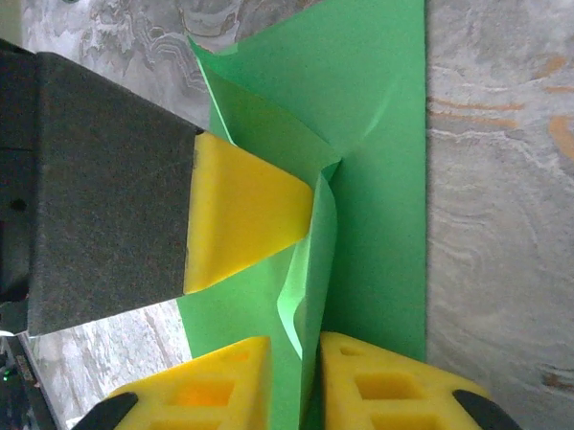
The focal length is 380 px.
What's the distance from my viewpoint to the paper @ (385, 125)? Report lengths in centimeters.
9.8
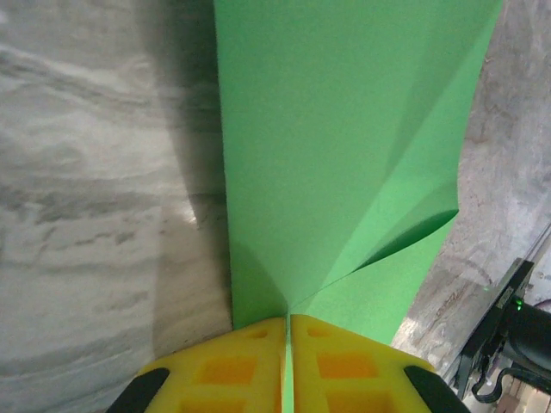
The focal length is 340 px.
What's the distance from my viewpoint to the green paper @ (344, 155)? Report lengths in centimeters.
8.2
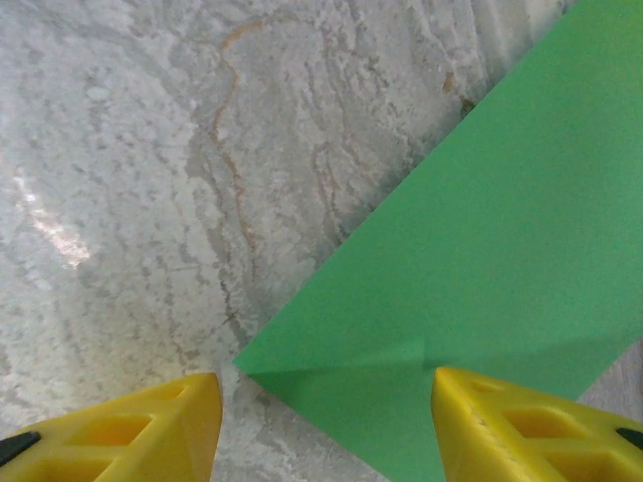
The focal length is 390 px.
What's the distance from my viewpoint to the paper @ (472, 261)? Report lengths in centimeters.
10.1
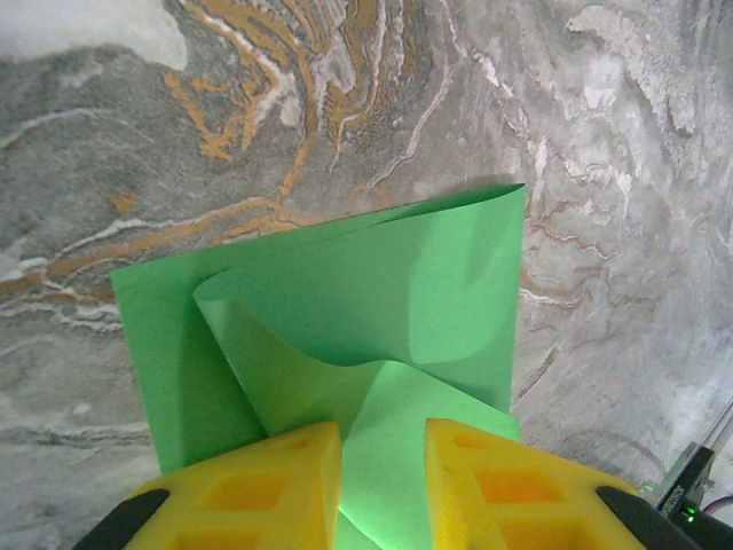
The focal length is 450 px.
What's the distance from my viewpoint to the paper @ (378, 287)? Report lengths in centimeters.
8.9
